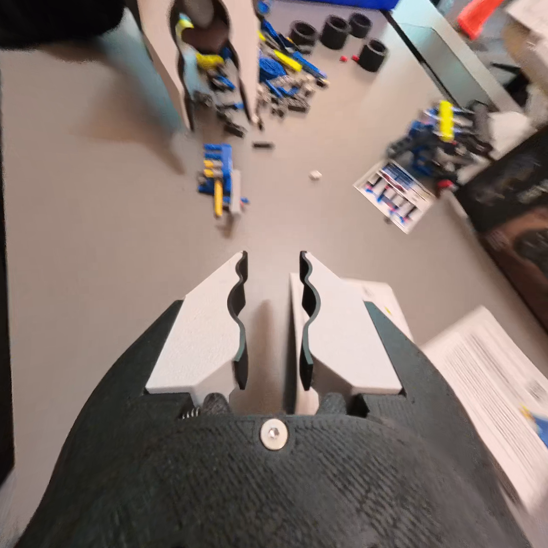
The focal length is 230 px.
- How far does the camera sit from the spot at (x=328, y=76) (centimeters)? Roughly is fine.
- 34cm
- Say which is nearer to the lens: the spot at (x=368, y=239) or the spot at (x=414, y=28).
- the spot at (x=368, y=239)
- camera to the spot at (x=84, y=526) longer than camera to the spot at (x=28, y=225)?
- no
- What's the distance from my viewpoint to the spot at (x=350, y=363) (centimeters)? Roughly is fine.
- 7cm
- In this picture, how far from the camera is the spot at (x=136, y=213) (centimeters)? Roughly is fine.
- 20cm
